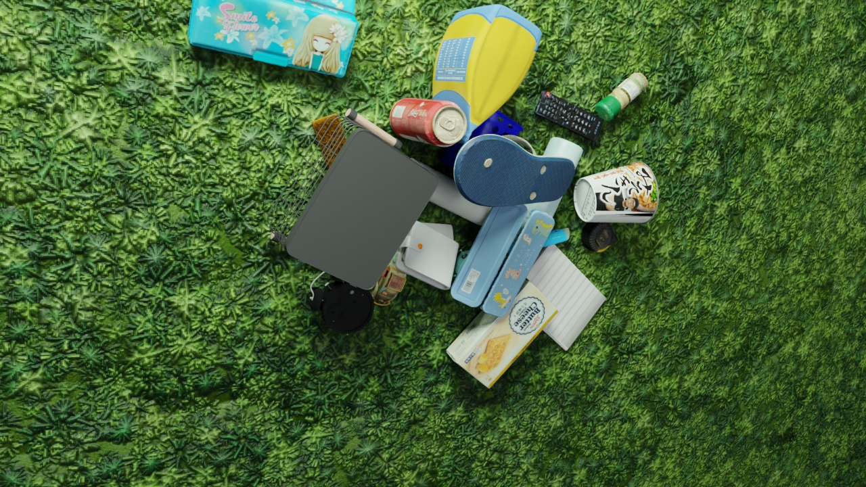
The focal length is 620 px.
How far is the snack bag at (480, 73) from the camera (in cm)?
98.7
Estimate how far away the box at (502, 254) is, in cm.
110.2
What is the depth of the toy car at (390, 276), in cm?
107.8
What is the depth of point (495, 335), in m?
1.17
